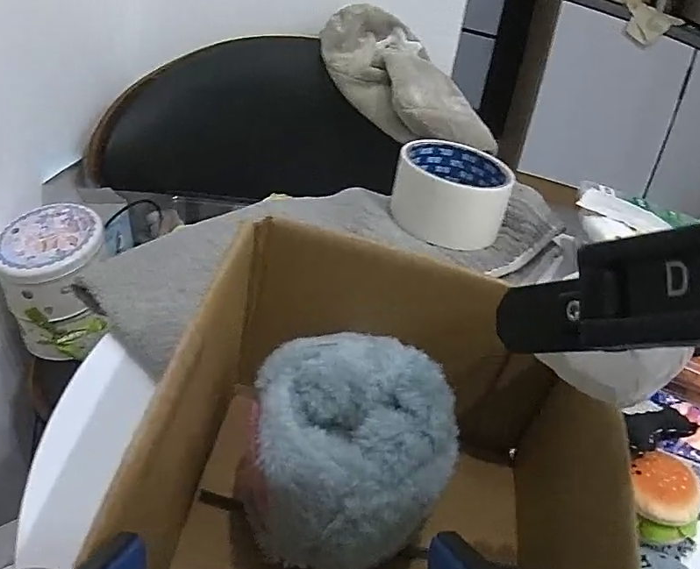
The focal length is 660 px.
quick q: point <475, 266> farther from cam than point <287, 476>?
Yes
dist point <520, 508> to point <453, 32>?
Approx. 75.7 centimeters
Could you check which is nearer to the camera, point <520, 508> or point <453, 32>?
Point <520, 508>
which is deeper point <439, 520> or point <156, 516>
Point <439, 520>
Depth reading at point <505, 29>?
Approx. 243.3 centimeters
